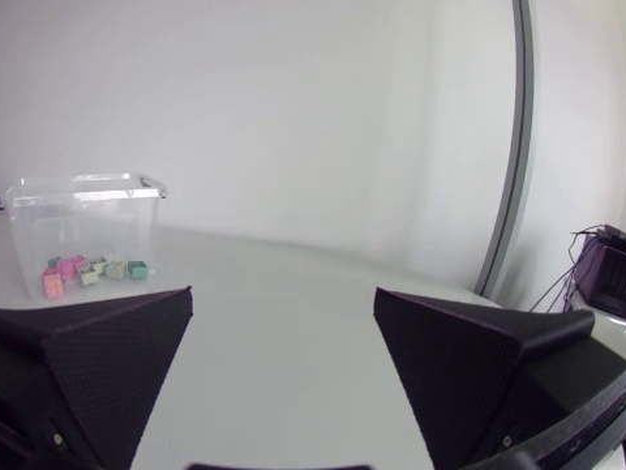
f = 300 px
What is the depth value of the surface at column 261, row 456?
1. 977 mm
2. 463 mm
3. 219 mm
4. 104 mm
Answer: 3. 219 mm
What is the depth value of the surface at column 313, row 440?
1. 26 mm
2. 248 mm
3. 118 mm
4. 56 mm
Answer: 2. 248 mm
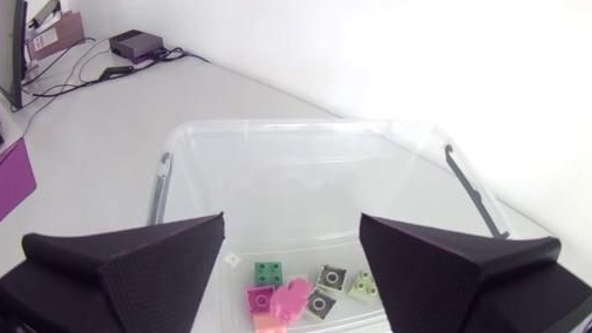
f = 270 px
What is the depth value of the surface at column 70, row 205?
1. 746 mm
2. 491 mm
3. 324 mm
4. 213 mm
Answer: 3. 324 mm
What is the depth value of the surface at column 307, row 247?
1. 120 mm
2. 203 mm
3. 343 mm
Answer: 3. 343 mm
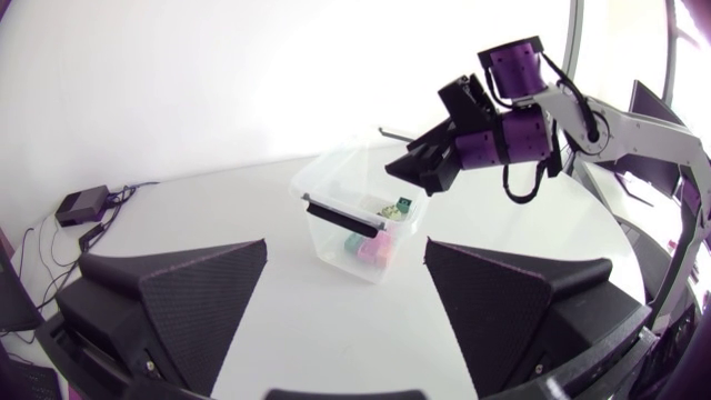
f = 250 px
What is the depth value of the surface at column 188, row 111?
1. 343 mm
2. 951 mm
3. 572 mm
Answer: 3. 572 mm
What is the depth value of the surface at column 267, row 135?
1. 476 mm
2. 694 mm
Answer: 2. 694 mm
